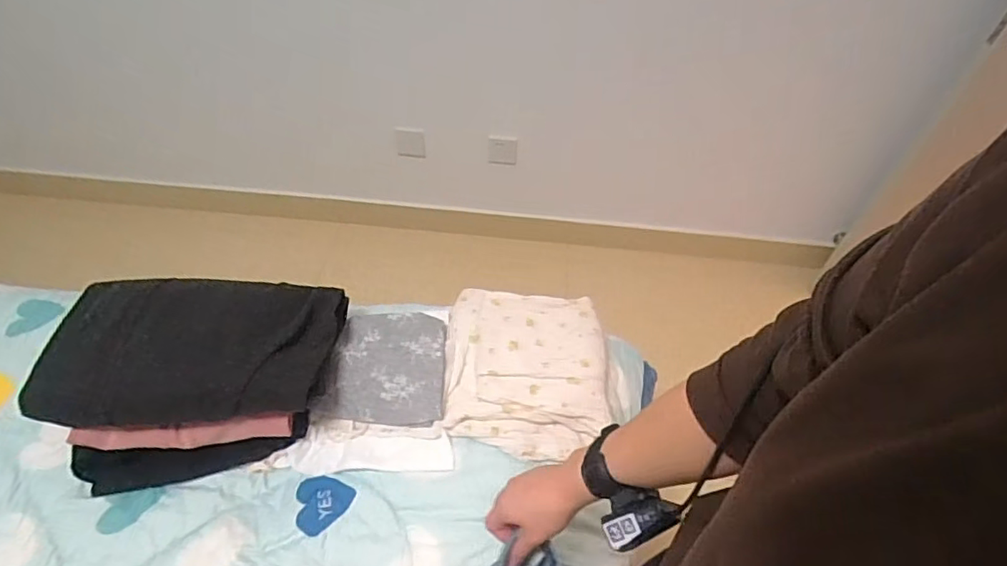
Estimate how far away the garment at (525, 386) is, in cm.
93.1
